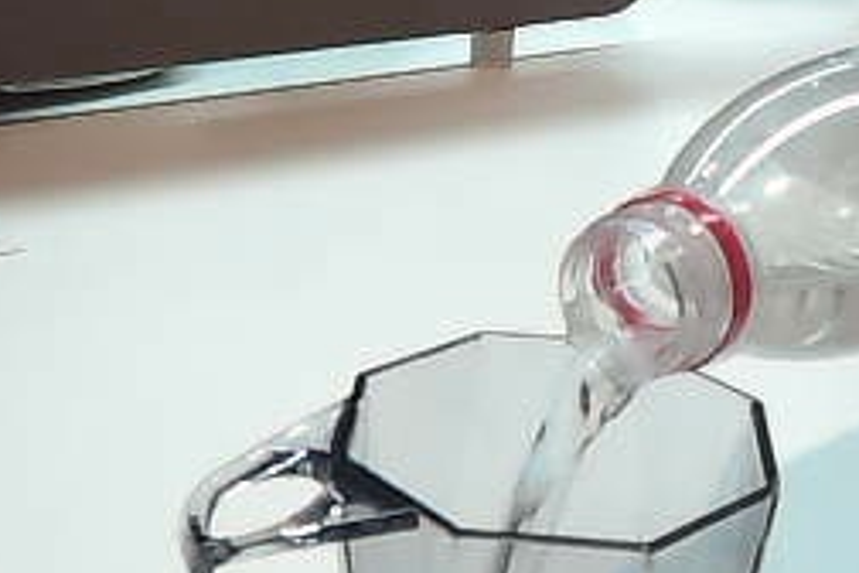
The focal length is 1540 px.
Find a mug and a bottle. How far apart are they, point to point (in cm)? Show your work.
Mug: pixel (553, 567), depth ~ 25.4 cm
Bottle: pixel (778, 243), depth ~ 28.7 cm
Gap across the image ~ 7.2 cm
Depth gap = 28.7 - 25.4 = 3.3 cm
Total distance = sqrt(gap across the image**2 + depth gap**2) = sqrt(7.2**2 + 3.3**2) = 7.9 cm
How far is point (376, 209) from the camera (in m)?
0.657
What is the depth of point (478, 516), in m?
0.319
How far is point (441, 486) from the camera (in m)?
0.312
